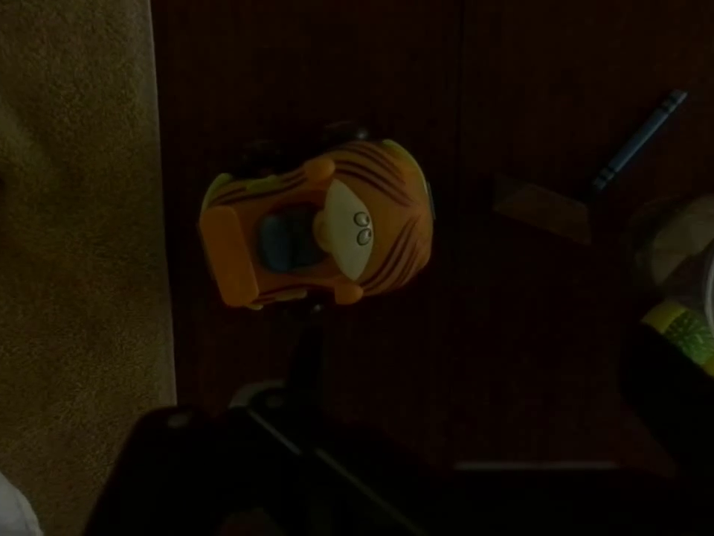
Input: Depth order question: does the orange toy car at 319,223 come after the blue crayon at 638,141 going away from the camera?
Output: no
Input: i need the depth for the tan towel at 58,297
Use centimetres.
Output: about 30.7 cm
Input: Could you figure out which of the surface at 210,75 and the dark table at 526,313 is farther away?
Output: the dark table at 526,313
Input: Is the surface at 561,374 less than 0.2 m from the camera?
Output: no
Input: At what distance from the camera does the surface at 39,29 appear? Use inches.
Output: about 10.9 in
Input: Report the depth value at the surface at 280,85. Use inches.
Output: about 11.8 in
